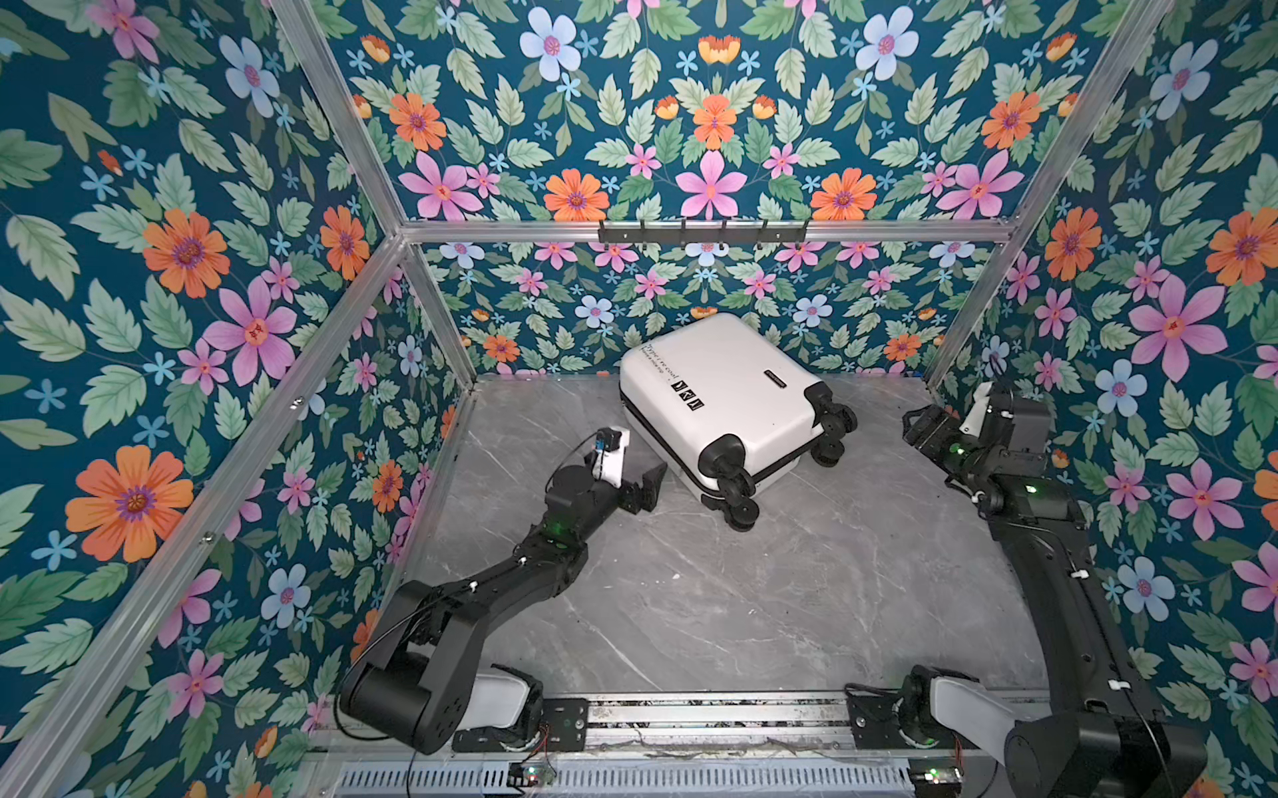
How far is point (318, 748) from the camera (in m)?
0.740
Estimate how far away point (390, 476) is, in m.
0.955
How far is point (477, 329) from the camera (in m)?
1.150
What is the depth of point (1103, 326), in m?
0.774
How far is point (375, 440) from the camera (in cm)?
91.2
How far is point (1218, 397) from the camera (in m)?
0.614
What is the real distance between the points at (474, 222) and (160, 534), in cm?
67.6
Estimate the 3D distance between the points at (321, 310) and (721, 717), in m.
0.902
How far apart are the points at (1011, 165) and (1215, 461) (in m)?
0.568
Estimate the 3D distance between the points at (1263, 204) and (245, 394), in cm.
127.0
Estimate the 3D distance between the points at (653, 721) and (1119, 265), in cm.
101.1
